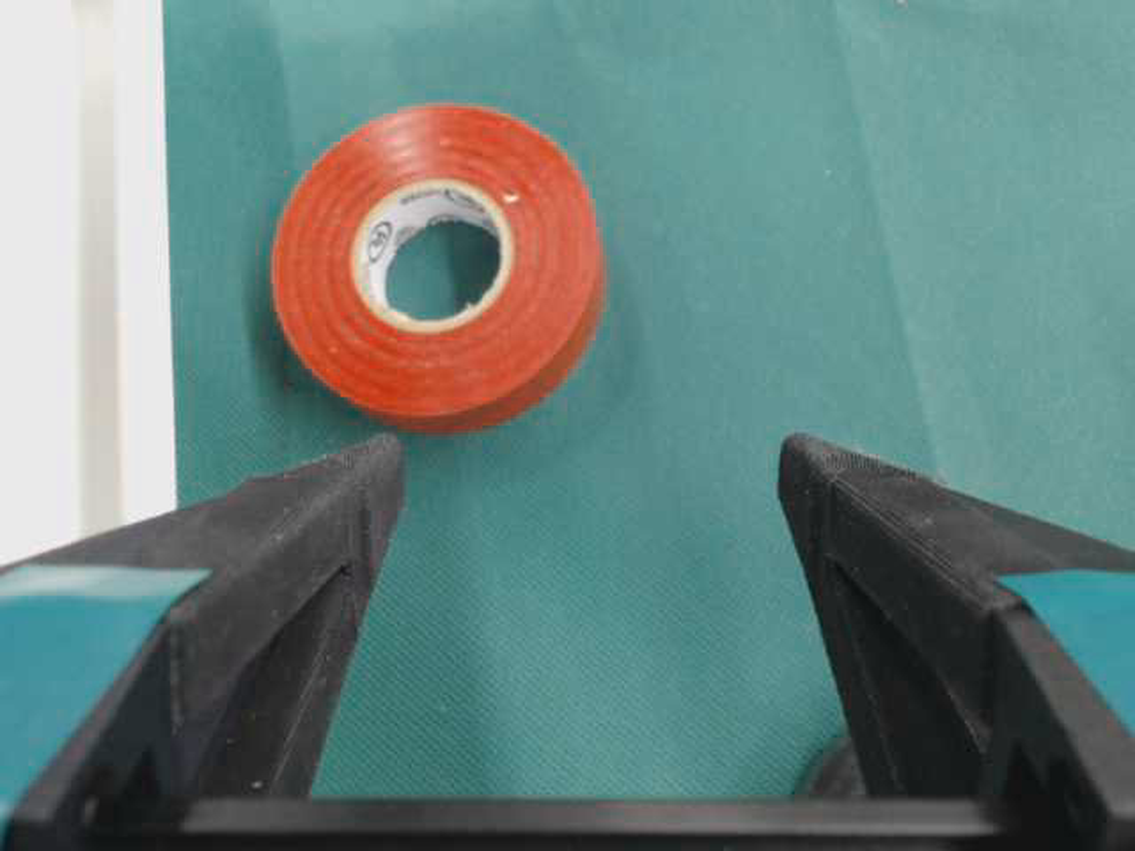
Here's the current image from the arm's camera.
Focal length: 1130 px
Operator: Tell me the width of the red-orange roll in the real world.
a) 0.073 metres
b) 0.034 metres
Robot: a
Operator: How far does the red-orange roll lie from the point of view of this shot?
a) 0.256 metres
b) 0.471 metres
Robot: a
